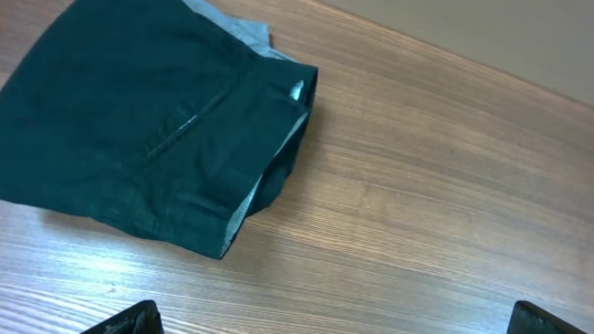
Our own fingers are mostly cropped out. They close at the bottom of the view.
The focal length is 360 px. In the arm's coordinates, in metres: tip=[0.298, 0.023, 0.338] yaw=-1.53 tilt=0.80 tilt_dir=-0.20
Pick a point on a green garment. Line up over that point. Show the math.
Green garment: at (183, 125)
Going straight down, the gripper lands at: (262, 311)
Offset right in the image ≈ -0.101 m
Offset up in the image ≈ 0.182 m
Image right, in the arm's axes = (cos(yaw), sin(yaw)) = (cos(-1.53), sin(-1.53)) = (0.041, -0.999)
Image up, in the arm's axes = (-sin(yaw), cos(yaw)) = (0.999, 0.041)
Move = offset right · image right + offset up · image up = -0.101 · (0.041, -0.999) + 0.182 · (0.999, 0.041) = (0.178, 0.108) m
Goal = tip + move = (0.298, 0.023) + (0.178, 0.108) = (0.476, 0.131) m
Distance to move = √(0.178² + 0.108²) = 0.208 m
Lined up before the move (within 0.02 m)? 0.208 ≥ 0.02, so no
